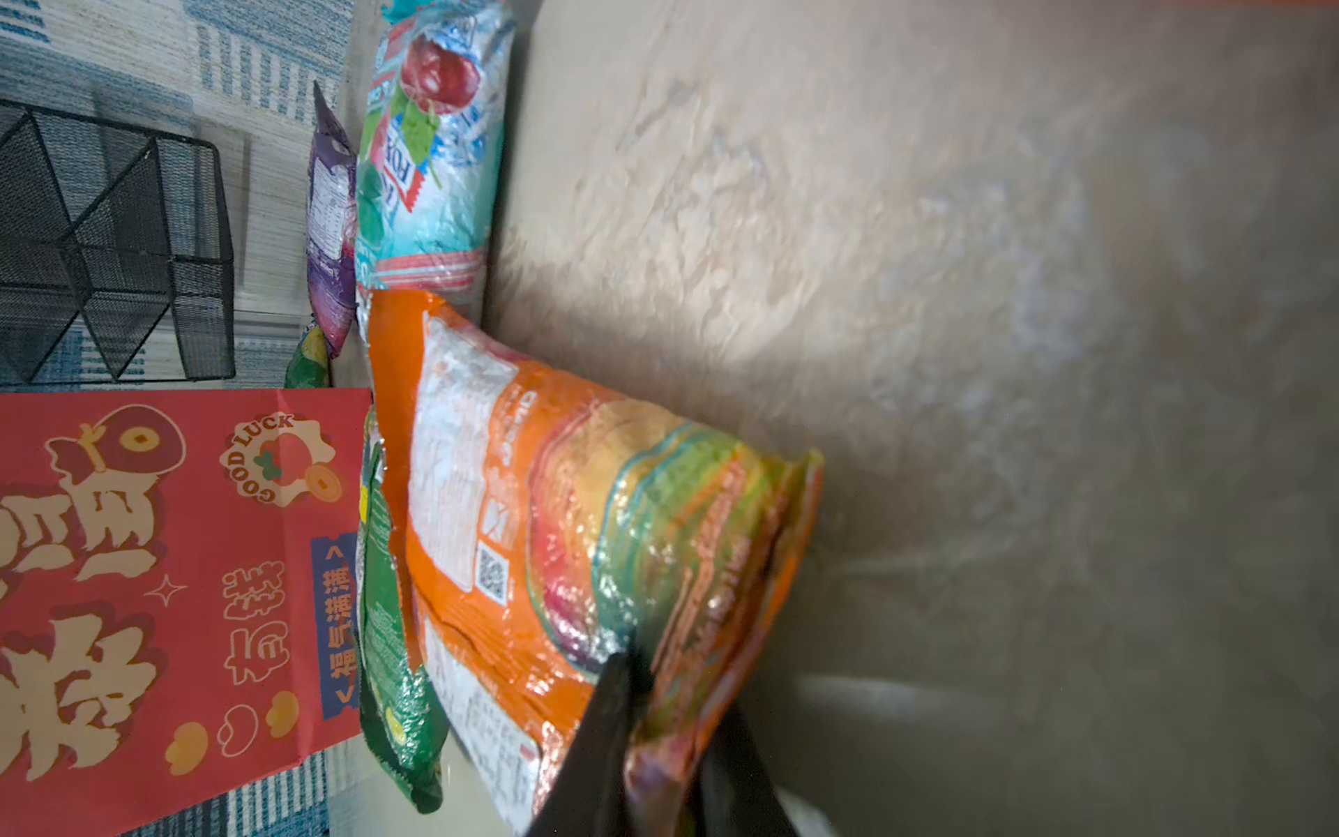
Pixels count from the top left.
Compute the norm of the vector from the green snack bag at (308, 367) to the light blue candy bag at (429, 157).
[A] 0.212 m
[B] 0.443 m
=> B
